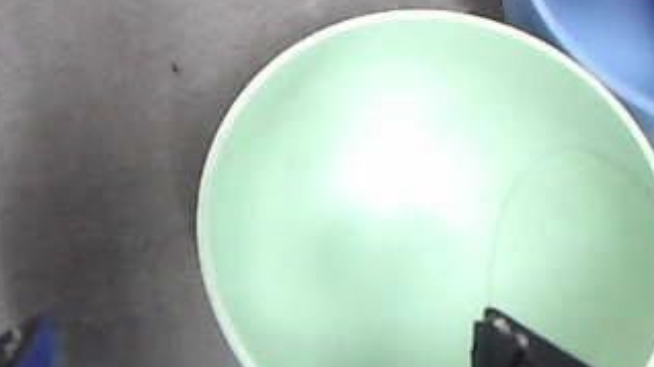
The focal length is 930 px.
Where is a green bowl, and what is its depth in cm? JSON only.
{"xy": [435, 236], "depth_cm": 35.9}
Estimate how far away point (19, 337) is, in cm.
12.1
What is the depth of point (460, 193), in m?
0.360
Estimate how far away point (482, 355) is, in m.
0.130
